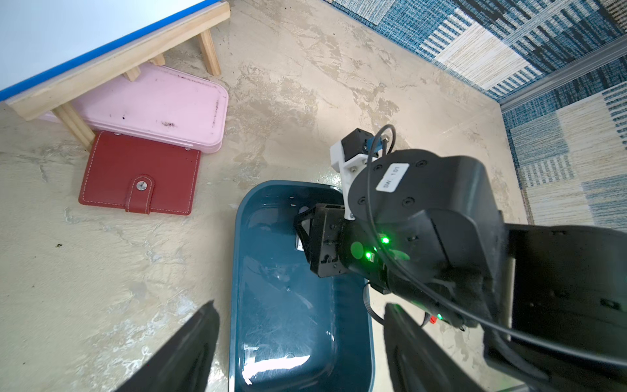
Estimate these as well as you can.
**To get the tool pointing straight at the red case at (127,161), which way do I go and by how much?**
Left by 19.4cm / up by 0.7cm

**Determine if the end effector, advanced 30cm along its pointing direction, would still be short of the red case at (127,161).**
No

